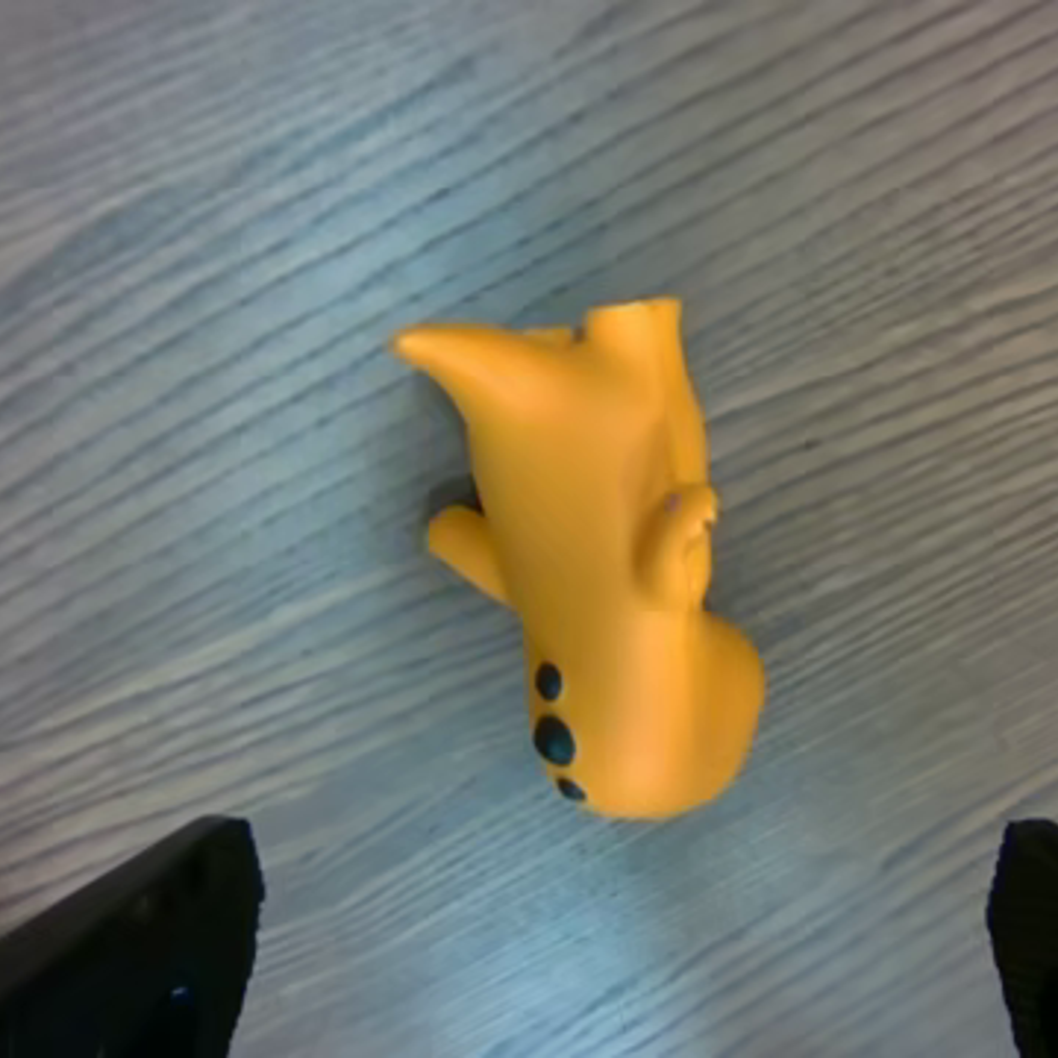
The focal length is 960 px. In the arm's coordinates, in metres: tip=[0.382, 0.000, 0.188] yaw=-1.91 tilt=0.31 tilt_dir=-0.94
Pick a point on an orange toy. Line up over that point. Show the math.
Orange toy: at (595, 574)
Spot straight below the gripper: (501, 559)
Error right in the picture ≈ 0.021 m
Error up in the picture ≈ 0.000 m
Picture right, in the arm's axes = (cos(yaw), sin(yaw)) = (cos(-1.91), sin(-1.91)) = (-0.333, -0.943)
Picture up, in the arm's axes = (-sin(yaw), cos(yaw)) = (0.943, -0.333)
Move = error right * picture right + error up * picture up = 0.021 * (-0.333, -0.943) + 0.000 * (0.943, -0.333) = (-0.007, -0.020) m
Goal = tip + move = (0.382, 0.000) + (-0.007, -0.020) = (0.375, -0.020) m
Distance to move = sqrt((-0.007)^2 + (-0.020)^2) = 0.021 m
Already lined up (within 0.02 m)? 0.021 >= 0.02, so no
